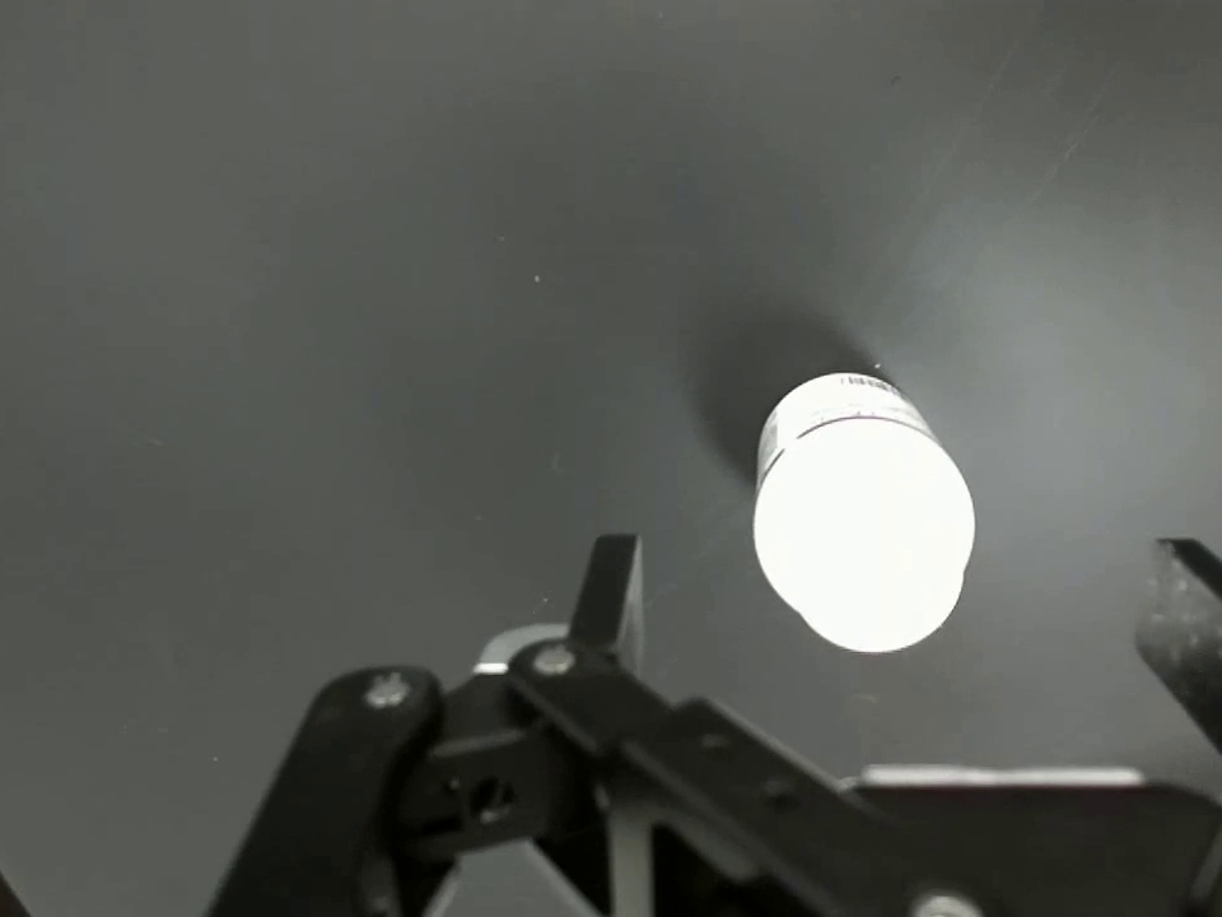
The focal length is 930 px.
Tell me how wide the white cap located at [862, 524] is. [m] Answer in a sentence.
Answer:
I'd estimate 0.048 m.
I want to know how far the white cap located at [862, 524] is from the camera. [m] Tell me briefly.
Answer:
Maybe 0.208 m.
